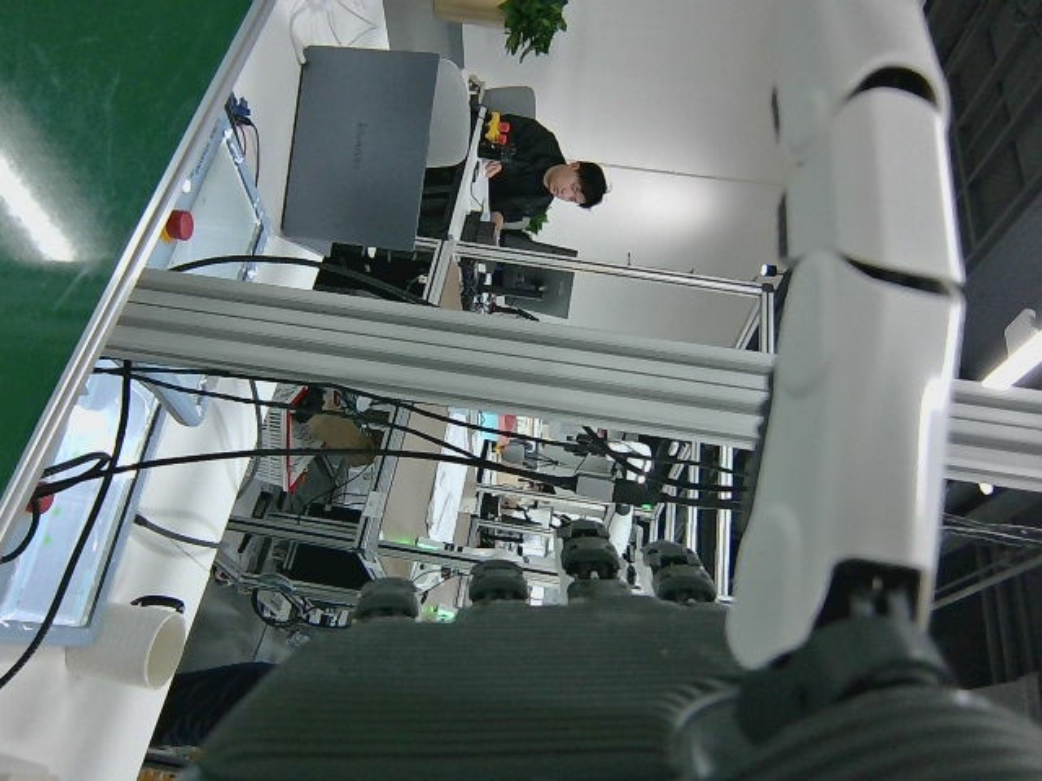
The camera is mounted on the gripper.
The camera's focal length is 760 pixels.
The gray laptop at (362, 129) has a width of 22 cm.
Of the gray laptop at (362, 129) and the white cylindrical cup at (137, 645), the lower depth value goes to the white cylindrical cup.
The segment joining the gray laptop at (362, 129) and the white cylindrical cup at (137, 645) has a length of 81 cm.
